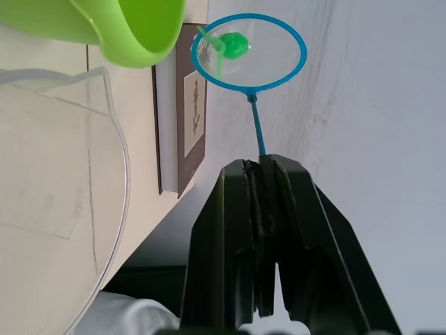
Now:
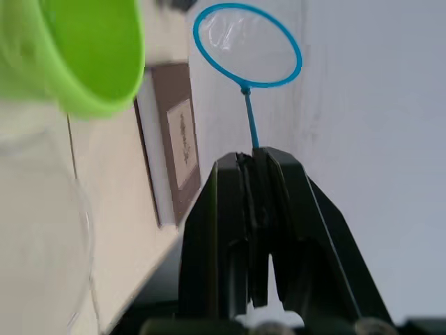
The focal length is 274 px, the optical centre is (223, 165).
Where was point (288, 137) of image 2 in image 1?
[299, 120]
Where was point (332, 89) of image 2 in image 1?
[352, 77]
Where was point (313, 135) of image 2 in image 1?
[325, 121]
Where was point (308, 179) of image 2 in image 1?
on the gripper
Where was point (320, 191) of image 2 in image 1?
on the gripper
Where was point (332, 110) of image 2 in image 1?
[349, 99]
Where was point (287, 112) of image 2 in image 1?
[303, 94]
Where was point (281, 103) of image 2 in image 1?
[299, 84]
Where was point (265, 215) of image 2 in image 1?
on the gripper
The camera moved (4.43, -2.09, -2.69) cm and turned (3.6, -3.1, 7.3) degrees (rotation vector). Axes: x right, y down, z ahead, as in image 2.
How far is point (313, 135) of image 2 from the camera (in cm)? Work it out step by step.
Match in image 1: (325, 121)
Lens distortion: small
With the camera's turn undone = (325, 121) rotated by (-3.6, 3.1, -7.3) degrees = (336, 124)
Shift in x = 336 - 313 = 23 px
Pixels from centre = 336 - 223 = 113 px
Depth = (focal length * move right - pixels from centre * move ahead) / shift = (274 * 4.43 - 113 * (-2.69)) / 23 = (1213.82 - (-303.97)) / 23 = 1517.79 / 23 = 66.0 cm
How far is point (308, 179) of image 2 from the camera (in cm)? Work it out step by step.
Match in image 1: it moves with the camera, so can't triangulate
Depth by eye ~ 7.2 cm
